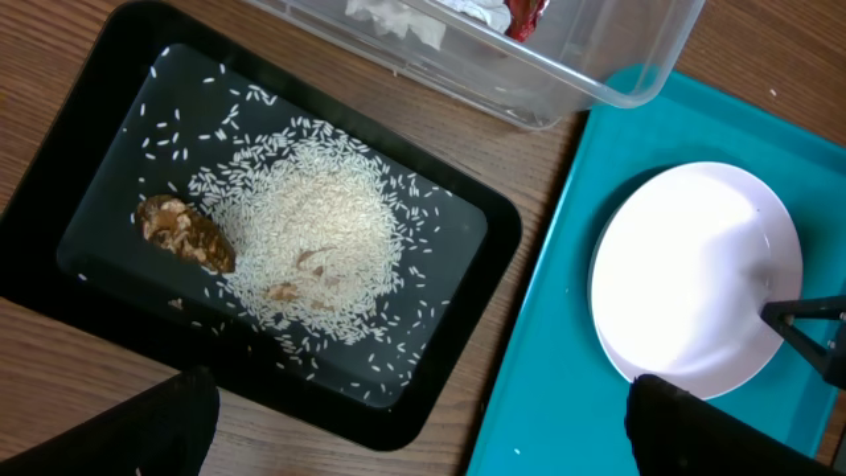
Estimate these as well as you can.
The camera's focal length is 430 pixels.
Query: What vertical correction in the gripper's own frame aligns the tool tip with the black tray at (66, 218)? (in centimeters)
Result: Down by 3.3 centimeters
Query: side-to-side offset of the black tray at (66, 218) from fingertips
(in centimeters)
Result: Left by 22.3 centimeters
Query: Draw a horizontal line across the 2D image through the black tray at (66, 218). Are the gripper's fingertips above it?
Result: No
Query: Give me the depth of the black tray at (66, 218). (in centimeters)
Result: Around 26.5 centimeters
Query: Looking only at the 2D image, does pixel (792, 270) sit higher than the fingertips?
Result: Yes
